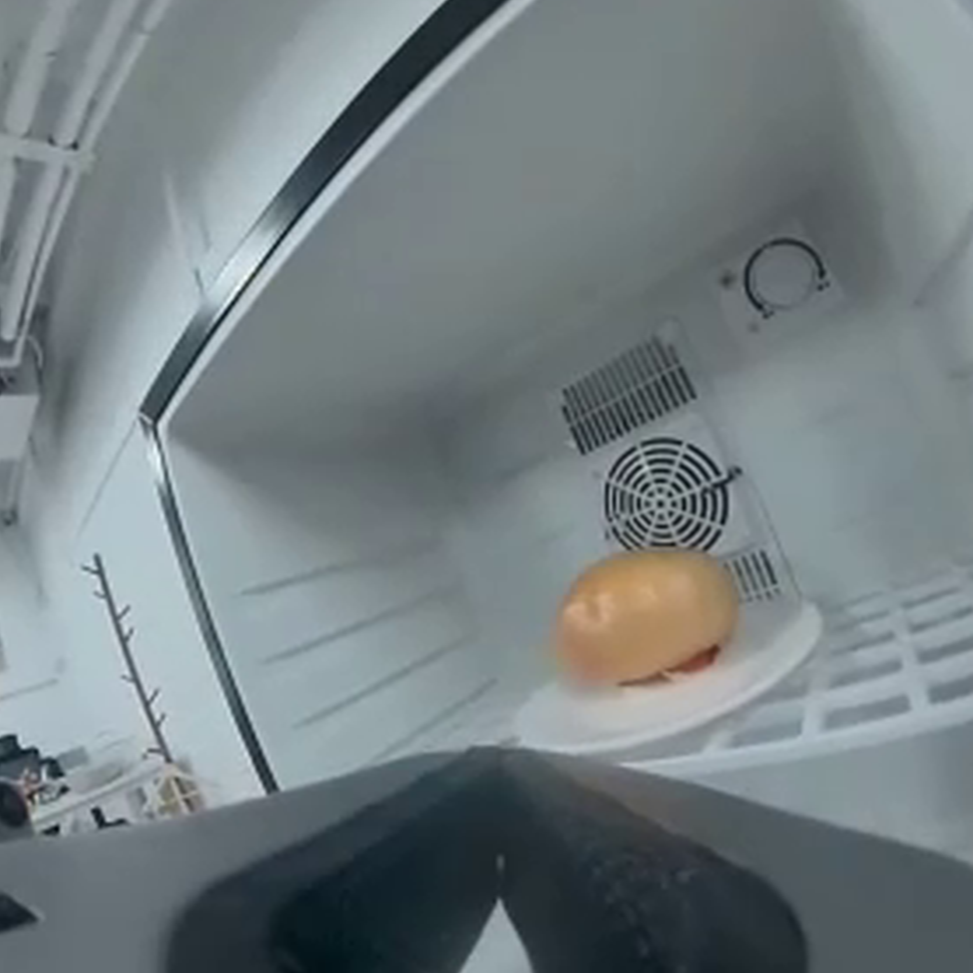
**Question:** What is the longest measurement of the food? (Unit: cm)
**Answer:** 8.3 centimetres

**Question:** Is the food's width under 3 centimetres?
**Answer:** no

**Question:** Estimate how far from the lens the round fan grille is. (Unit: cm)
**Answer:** 32.7 centimetres

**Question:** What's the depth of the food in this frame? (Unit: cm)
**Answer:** 22.8 centimetres

